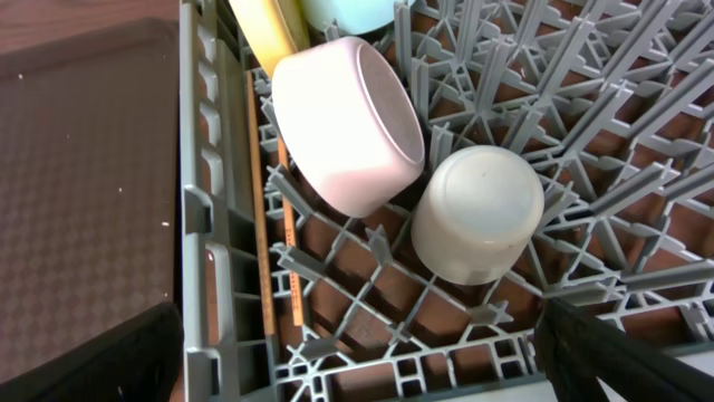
Operator: How far to go forward till I'm level with the cup seen at column 480, row 210? I need it in m. Round it. Return JSON.
Robot: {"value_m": 0.09}
Operator: How far must you still advance to be level with the white bowl seen at column 346, row 116? I need it in m. Round it. Return JSON.
Robot: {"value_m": 0.12}
Operator: The gripper must shift which way to line up with the cup seen at column 480, row 210, left or right? Return JSON.
Robot: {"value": "right"}
Operator: how far should the hand go to the side and up or down to be in front of the white bowl seen at column 346, row 116
I need it in m. Round it. Return JSON. Positive means right and up.
Robot: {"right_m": 0.00, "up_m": 0.03}
